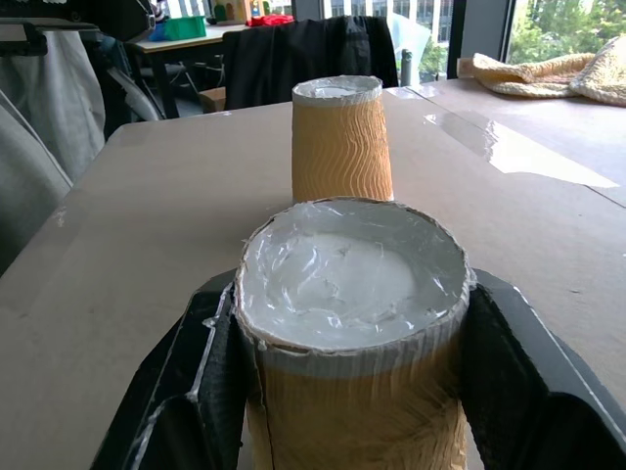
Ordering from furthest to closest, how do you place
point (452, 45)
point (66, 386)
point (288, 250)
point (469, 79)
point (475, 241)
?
point (452, 45)
point (469, 79)
point (475, 241)
point (66, 386)
point (288, 250)

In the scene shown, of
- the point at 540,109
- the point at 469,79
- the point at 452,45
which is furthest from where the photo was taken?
the point at 452,45

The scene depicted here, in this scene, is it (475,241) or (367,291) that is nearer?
(367,291)

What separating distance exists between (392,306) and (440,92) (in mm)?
522

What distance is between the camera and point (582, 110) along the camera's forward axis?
406 mm

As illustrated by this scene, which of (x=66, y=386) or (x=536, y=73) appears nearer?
(x=66, y=386)

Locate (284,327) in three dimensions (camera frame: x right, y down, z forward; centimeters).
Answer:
(-0.5, 1.7, 7.2)

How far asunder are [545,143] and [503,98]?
0.532 feet

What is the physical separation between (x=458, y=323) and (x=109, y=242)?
0.279 m

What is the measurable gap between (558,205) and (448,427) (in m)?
0.226

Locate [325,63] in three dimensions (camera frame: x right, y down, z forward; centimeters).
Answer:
(3.6, -38.7, 85.9)

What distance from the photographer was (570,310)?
0.176 m

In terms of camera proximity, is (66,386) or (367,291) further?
(66,386)

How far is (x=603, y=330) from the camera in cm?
16.5

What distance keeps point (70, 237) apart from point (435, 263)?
0.305 metres

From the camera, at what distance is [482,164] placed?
0.318 metres

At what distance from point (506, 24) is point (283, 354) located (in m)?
1.339

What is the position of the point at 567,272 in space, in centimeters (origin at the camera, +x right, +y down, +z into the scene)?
(13.4, 1.9, 19.8)

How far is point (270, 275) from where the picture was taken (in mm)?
84

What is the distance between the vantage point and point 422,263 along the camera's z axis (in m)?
0.085

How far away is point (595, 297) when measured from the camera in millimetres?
181

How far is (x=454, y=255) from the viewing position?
0.082 metres

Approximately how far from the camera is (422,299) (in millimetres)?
76
